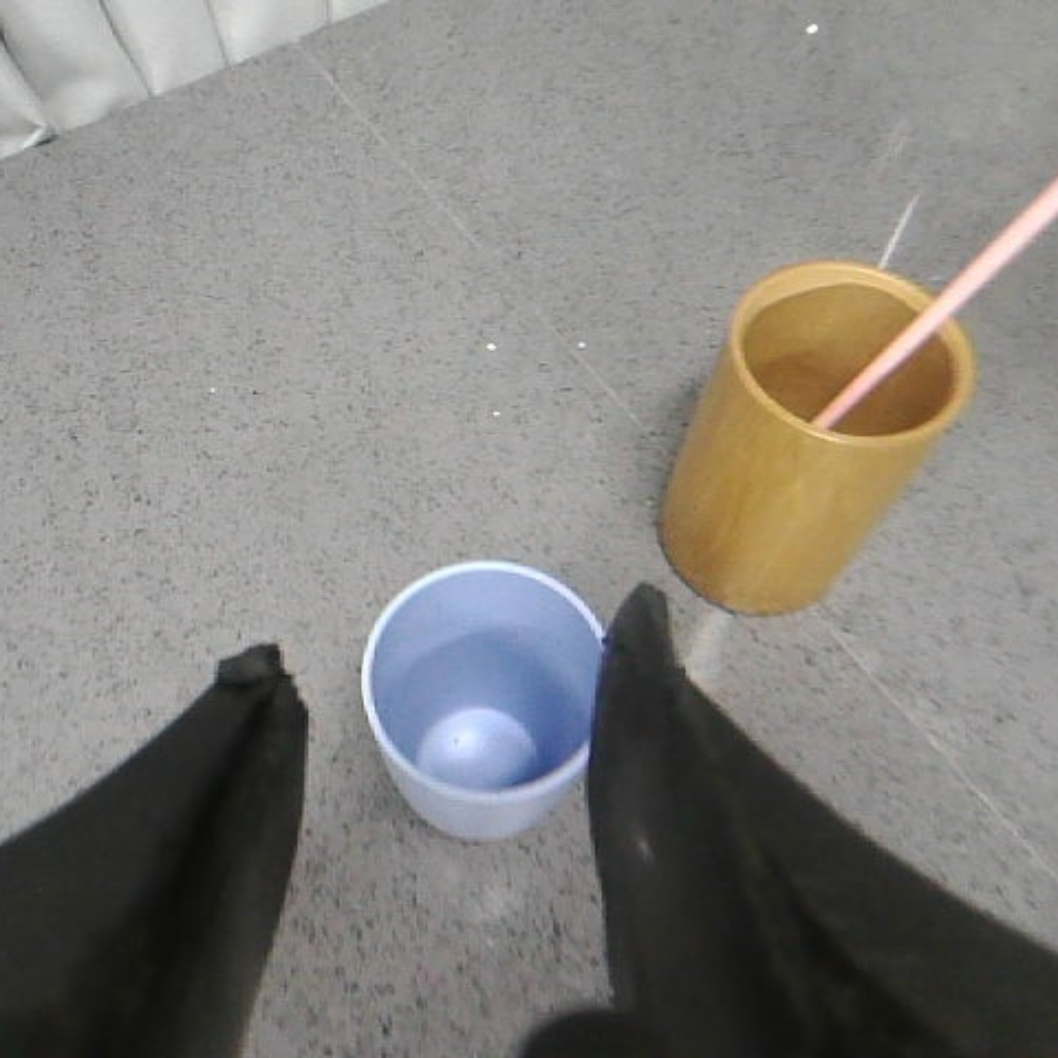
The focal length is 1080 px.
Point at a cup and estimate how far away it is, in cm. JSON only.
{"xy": [776, 497], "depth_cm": 38.1}
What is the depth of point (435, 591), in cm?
34.9
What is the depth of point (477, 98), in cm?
63.0
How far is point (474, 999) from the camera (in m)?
0.38
